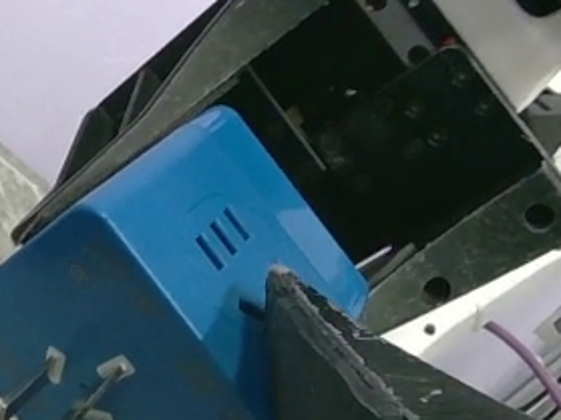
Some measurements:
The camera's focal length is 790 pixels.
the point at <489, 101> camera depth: 22.8 cm
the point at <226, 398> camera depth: 14.2 cm
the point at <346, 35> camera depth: 23.9 cm
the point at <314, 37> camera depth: 24.3 cm
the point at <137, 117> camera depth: 20.1 cm
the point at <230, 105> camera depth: 24.1 cm
